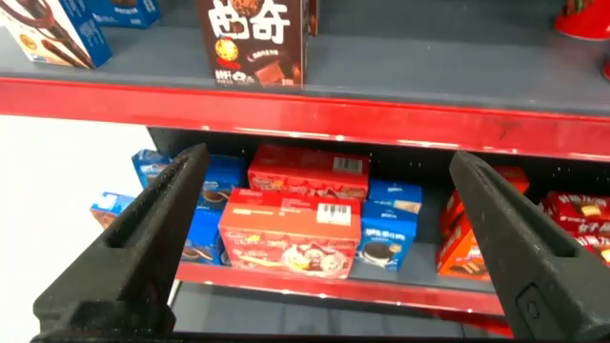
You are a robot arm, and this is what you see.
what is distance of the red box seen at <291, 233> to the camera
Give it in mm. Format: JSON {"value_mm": 503}
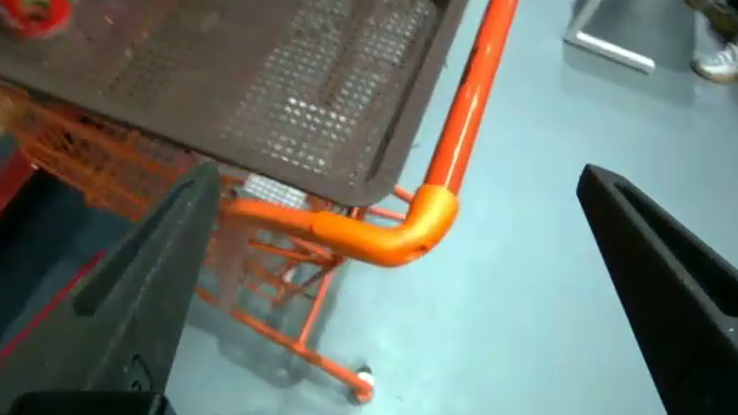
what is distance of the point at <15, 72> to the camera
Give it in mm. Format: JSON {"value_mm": 417}
